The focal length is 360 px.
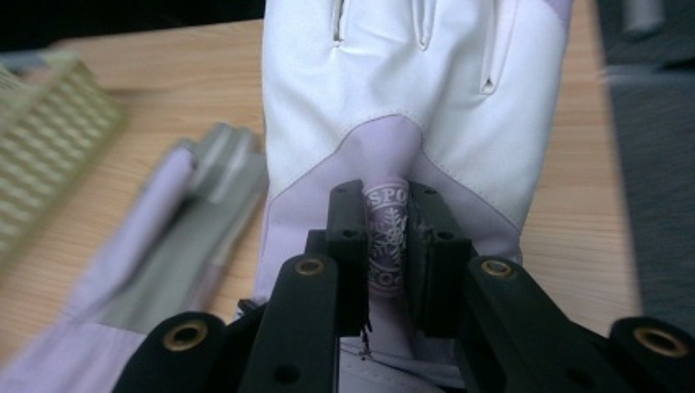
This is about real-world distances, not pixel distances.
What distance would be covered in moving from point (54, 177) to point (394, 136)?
14.88 inches

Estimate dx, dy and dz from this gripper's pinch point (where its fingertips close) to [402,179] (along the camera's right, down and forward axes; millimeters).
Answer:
(9, -12, 5)

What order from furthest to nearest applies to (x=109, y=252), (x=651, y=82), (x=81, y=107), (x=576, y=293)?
(x=651, y=82) → (x=81, y=107) → (x=109, y=252) → (x=576, y=293)

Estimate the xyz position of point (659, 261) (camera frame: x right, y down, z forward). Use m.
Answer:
(0.654, 0.136, 0.739)

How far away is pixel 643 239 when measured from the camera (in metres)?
0.771

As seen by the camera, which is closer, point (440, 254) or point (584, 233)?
point (440, 254)

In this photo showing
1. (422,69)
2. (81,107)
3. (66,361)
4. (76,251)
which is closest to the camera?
(422,69)

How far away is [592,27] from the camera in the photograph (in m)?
0.309

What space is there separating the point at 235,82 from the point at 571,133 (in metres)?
0.333

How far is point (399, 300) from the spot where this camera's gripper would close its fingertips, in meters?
0.028

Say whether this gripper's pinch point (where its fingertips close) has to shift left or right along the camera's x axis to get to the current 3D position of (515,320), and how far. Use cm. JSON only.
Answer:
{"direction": "right", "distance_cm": 1.8}

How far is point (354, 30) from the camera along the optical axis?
0.129 metres

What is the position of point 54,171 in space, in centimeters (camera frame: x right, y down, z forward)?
(-28.5, -2.4, 34.5)

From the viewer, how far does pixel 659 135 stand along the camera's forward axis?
90.5cm

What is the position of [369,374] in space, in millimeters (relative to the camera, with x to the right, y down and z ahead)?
(6, 50, 100)

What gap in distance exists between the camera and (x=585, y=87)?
0.271 m

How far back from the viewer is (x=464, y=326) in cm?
7.5

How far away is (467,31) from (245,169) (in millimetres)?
205

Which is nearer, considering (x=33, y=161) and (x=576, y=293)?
(x=576, y=293)

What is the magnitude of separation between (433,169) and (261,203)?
0.606 feet

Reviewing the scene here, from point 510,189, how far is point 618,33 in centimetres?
139.1

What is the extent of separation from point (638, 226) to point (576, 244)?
0.782 metres

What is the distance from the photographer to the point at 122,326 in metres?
0.218

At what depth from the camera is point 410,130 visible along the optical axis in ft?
0.385

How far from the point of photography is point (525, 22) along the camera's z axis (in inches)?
5.15

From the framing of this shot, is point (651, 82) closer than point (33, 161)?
No

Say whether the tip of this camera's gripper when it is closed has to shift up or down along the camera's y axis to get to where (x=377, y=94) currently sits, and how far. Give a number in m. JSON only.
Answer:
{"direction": "up", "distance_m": 0.041}
